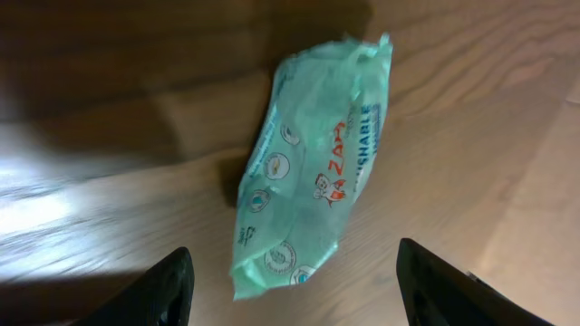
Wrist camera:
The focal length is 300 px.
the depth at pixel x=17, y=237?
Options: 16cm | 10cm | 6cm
10cm
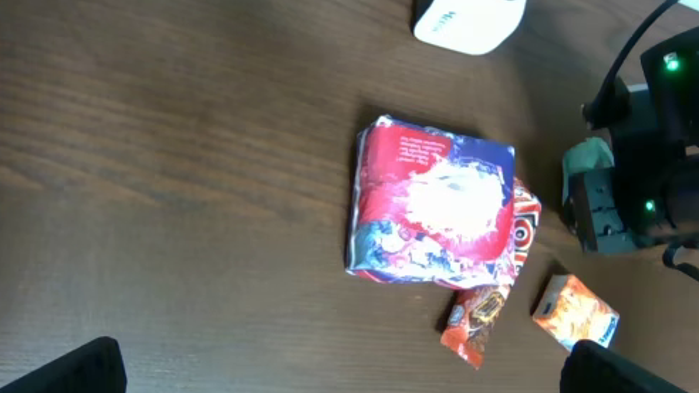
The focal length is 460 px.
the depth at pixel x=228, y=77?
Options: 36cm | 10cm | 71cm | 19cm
36cm
